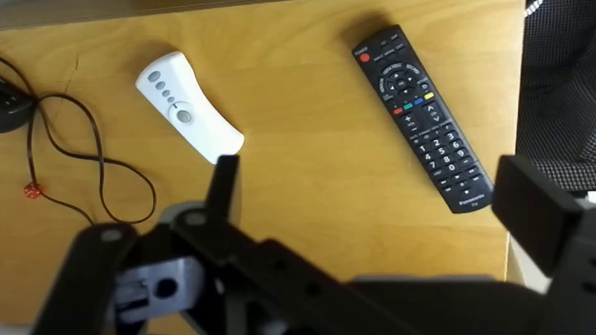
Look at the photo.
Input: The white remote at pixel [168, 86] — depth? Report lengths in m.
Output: 0.489 m.
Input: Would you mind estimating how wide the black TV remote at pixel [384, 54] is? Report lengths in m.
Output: 0.048 m.
